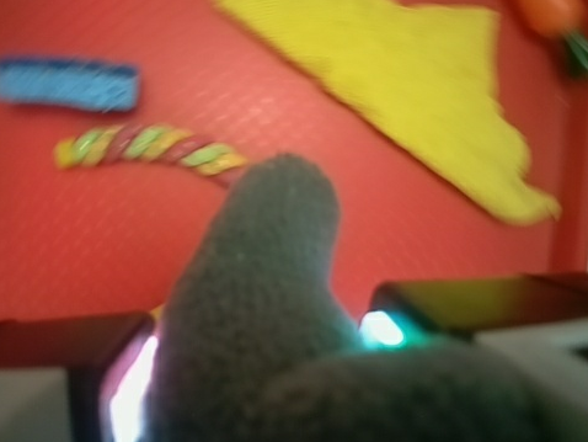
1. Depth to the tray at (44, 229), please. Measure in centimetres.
I'd say 19.9cm.
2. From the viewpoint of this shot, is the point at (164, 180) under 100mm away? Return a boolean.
False
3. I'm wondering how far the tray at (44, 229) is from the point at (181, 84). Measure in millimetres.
They're about 103mm apart.
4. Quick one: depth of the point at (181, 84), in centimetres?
Its depth is about 20.1cm.
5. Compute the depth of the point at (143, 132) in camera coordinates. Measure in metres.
I'd estimate 0.194m.
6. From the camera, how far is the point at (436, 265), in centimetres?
The depth is 23.7cm.
